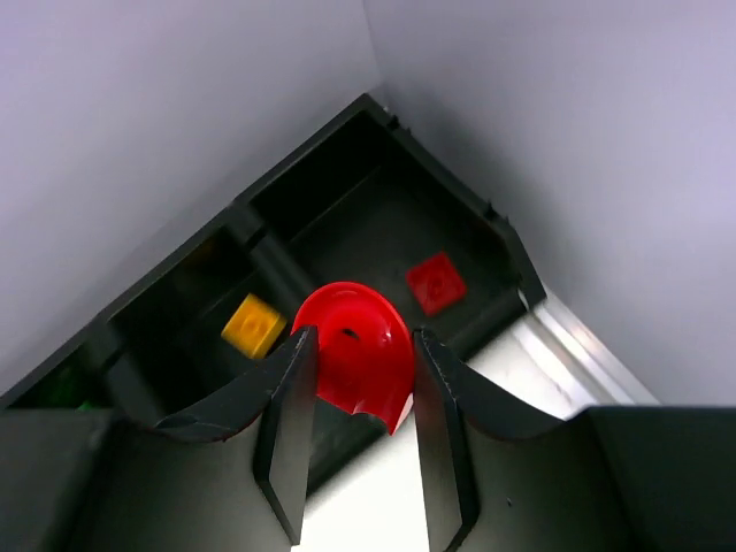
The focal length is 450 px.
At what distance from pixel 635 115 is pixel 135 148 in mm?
268

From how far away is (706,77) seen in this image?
13.3cm

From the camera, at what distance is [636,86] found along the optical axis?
0.510 feet

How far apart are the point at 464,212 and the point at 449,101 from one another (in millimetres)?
69

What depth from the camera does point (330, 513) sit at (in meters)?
0.31

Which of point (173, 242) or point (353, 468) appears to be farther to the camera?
point (173, 242)

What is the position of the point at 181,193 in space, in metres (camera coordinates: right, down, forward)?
(-0.134, -0.059, 0.330)

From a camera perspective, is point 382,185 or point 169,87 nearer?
point 169,87

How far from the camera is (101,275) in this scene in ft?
1.12

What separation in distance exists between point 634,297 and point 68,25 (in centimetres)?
31.6

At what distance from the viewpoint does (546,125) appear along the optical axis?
0.21 metres

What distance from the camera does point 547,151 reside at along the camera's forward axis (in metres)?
0.23

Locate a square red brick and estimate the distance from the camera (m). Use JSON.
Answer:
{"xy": [436, 282], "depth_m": 0.324}

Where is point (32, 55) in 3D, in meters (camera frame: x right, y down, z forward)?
(-0.154, -0.102, 0.208)

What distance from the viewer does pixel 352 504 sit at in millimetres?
312

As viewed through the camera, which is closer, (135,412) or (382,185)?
(135,412)

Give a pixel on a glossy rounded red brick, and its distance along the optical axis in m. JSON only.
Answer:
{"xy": [366, 322], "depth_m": 0.139}

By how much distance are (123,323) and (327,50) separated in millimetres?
235

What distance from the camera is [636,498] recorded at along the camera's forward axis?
0.097 ft
